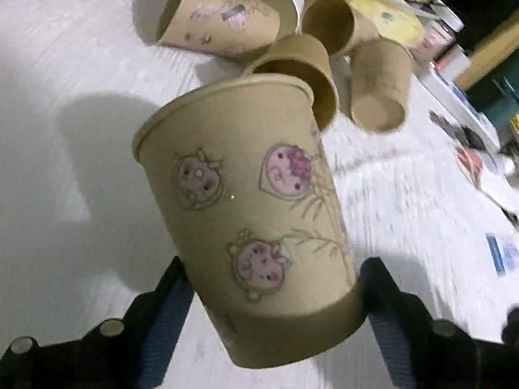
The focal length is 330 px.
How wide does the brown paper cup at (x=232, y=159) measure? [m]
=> 0.052
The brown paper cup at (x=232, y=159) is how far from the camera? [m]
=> 0.084
